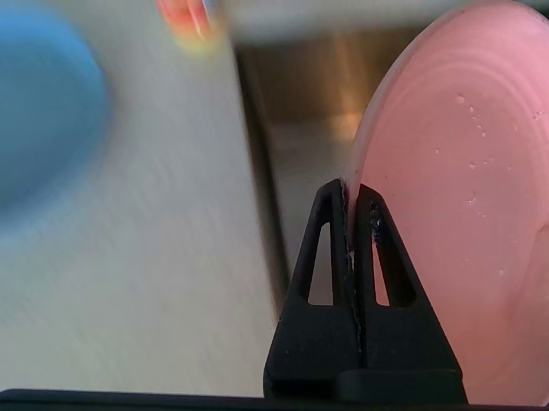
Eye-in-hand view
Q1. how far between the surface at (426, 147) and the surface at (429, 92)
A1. roughly 2.4 cm

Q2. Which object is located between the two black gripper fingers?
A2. The rim of the pink plate.

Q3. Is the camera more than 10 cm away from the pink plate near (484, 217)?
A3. yes

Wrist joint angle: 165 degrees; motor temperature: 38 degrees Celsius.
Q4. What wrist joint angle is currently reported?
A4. The reported wrist joint angle is 165 degrees.

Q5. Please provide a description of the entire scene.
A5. A black two-fingered gripper holds a pink plate by its rim, and small droplets are visible on the plate's surface. To the left is a pale grey surface bearing a blurry blue round object, with a small, brightly coloured object near the top. Behind the plate is a recessed metallic area that resembles a sink.

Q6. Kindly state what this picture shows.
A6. The picture shows a black gripper grasping a pink plate beside a pale grey surface on which a blurry blue round object is partly visible.

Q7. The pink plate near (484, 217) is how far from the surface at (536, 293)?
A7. roughly 5.4 cm

